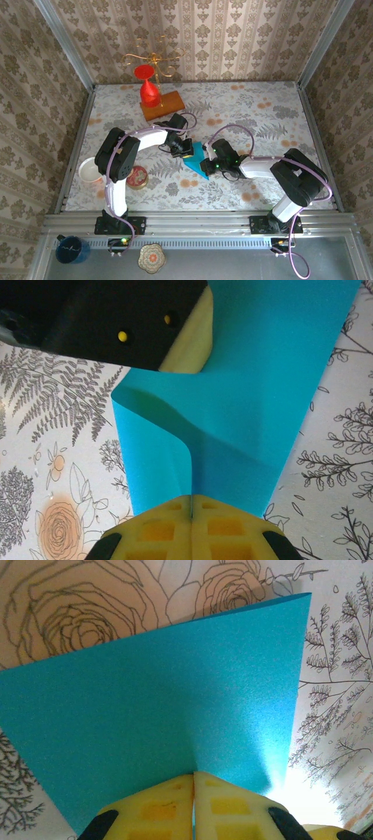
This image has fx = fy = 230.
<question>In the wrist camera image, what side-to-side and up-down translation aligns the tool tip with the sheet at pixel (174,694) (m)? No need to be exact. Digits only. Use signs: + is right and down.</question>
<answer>[-0.01, -0.04]</answer>
